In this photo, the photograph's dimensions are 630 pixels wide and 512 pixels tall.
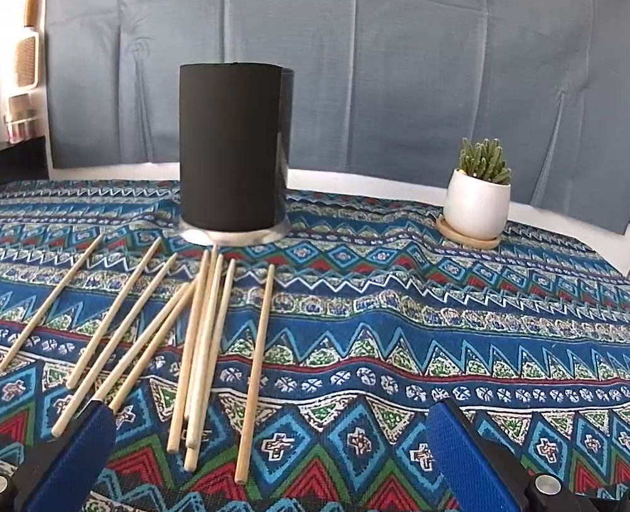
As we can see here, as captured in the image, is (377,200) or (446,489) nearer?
(446,489)

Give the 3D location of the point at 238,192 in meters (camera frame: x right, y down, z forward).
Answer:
(-0.067, -0.057, 0.336)

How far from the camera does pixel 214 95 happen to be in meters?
0.30

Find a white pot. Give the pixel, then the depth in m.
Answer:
(478, 197), 0.403 m

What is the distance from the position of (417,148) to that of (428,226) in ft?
0.68

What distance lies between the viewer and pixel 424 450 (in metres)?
0.16

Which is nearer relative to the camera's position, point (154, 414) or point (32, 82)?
point (154, 414)

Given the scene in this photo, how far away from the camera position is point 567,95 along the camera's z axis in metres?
0.54

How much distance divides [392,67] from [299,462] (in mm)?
577

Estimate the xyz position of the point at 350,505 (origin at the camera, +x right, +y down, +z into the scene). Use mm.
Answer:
(17, 97, 130)

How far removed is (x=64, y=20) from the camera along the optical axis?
1.743ft

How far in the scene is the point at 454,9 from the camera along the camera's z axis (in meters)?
0.50

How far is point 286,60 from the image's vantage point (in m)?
0.56

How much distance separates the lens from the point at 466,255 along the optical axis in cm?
39.5

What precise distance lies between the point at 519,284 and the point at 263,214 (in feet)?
0.85

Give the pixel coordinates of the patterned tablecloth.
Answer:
(456, 329)

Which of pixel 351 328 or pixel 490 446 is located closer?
pixel 490 446

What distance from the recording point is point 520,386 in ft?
0.68

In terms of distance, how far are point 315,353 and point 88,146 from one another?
0.67m

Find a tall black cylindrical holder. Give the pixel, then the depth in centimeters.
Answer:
(233,147), 31.9 centimeters
